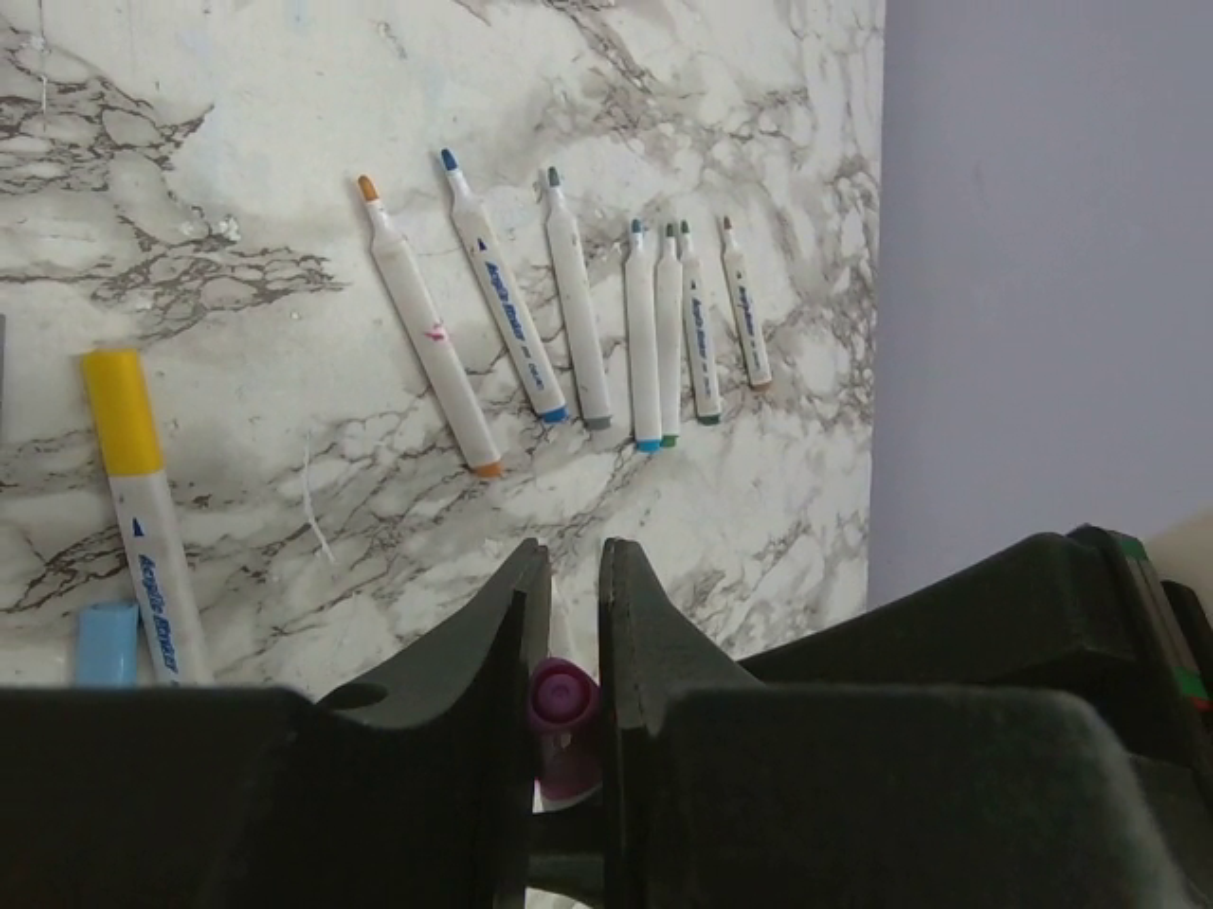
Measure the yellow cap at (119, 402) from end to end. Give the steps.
True size ≈ 3.0 cm
Edges: (107, 351), (136, 474)
Size in the image = √((136 - 107)² + (474 - 351)²) = 126 px
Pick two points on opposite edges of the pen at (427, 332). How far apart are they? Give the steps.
True size ≈ 11.2 cm
Edges: (358, 178), (493, 476)
Size in the image = √((493 - 358)² + (476 - 178)²) = 327 px
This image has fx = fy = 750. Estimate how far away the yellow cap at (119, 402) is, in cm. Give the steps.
Depth = focal length · true size / size in the image = 750 · 3.0 / 126 = 17.9 cm
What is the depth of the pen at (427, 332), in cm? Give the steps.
Depth = focal length · true size / size in the image = 750 · 11.2 / 327 = 25.7 cm
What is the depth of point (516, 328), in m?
0.285
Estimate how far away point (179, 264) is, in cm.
19.3
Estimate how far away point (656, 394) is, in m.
0.364
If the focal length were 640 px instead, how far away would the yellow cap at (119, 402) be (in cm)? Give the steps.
Depth = focal length · true size / size in the image = 640 · 3.0 / 126 = 15.2 cm
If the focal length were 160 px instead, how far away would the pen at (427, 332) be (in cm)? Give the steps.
Depth = focal length · true size / size in the image = 160 · 11.2 / 327 = 5.5 cm
